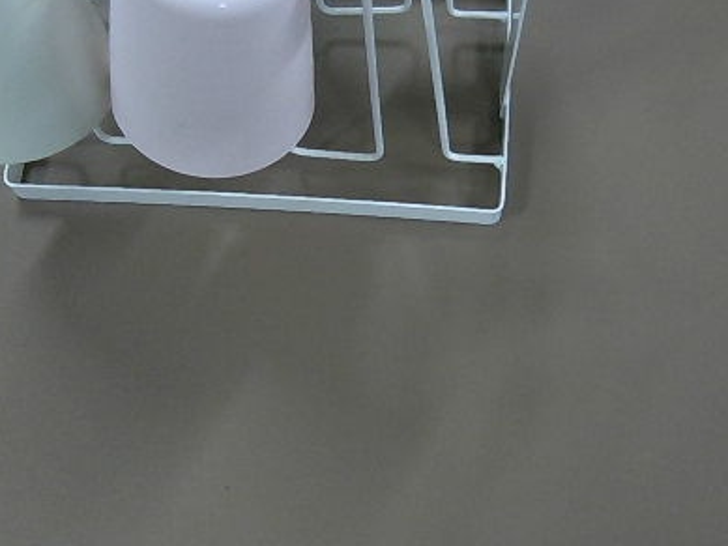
distance from camera to the surface at (605, 251) ... 0.391 meters
the surface at (253, 79) distance to camera ... 0.282 meters
depth of the surface at (532, 111) ... 0.415 meters
3D dist the surface at (253, 79) to the surface at (605, 251) ... 0.189 meters
